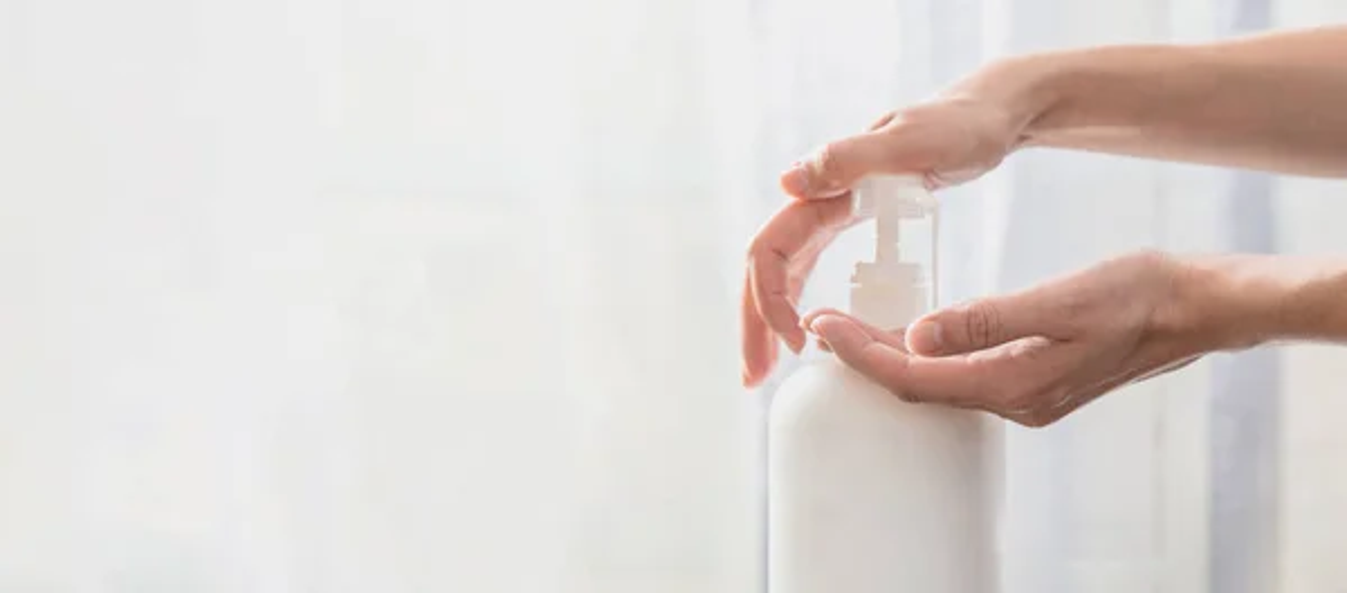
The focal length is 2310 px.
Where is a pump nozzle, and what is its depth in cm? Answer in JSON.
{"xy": [890, 272], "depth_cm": 89.9}
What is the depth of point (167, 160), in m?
1.02
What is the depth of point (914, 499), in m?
0.88
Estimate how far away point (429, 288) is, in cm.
105.7
